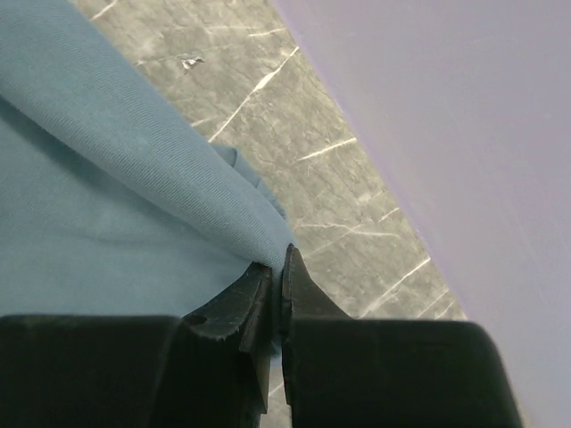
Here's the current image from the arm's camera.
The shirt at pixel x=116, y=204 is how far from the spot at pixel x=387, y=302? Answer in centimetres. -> 24.9
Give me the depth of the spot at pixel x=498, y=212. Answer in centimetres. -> 28.0
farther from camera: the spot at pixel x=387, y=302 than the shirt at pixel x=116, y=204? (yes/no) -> yes
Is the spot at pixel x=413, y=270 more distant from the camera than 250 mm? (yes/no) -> yes
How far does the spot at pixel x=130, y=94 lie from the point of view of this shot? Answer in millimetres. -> 130
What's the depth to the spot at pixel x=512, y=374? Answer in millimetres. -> 419
